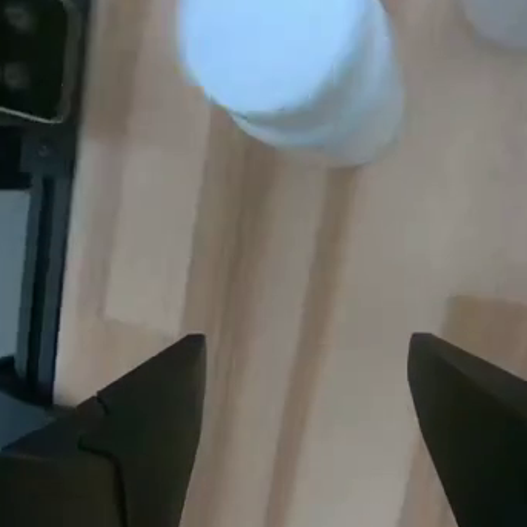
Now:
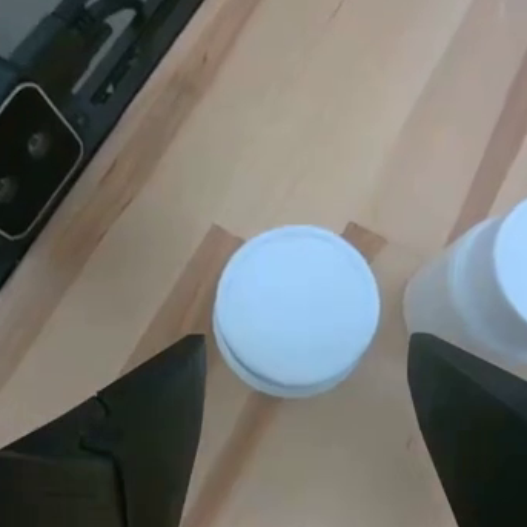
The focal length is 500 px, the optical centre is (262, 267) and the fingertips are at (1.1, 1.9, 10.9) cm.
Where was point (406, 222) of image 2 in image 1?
out of view
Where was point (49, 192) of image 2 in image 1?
[60, 65]
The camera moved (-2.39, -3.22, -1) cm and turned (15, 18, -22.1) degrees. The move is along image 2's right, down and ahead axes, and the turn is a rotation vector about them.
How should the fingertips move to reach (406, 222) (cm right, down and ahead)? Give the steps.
In image 1: out of view, so can't triangulate
Estimated depth ≈ 18.6 cm
Right of the camera = (x − centre x) × depth / focal length = (406 − 262) × 18.6 / 500 = 5.4 cm
Down from the camera = (y − centre y) × depth / focal length = (222 − 267) × 18.6 / 500 = -1.7 cm
Offset = (right, down, depth) − fingertips = (5.4, -1.7, 18.6) − (1.1, 1.9, 10.9) = (4.3, -3.6, 7.7) cm
If I closed now, would that point be between the fingertips? no
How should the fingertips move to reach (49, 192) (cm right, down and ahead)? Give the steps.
In image 1: (60, 65)
Lens distortion: small
Without the rotation = (60, 65) rotated by (-15, -18, 22.1) degrees = (-41, 89)
Parallax in y = 89 − 192 = -103 px
Pixels from centre = 89 − 267 = -178 px
Depth = (focal length × move down − pixels from centre × move ahead) / parallax = (500 × (-3.22) − (-178) × (-1)) / (-103) = (-1610 − 178) / (-103) = -1788 / (-103) = 17.4 cm
Right of the camera = (x − centre x) × depth / focal length = (49 − 262) × 17.4 / 500 = -7.4 cm
Down from the camera = (y − centre y) × depth / focal length = (192 − 267) × 17.4 / 500 = -2.6 cm
Offset = (right, down, depth) − fingertips = (-7.4, -2.6, 17.4) − (1.1, 1.9, 10.9) = (-8.5, -4.5, 6.5) cm
If I closed now, would that point be between the fingertips? no
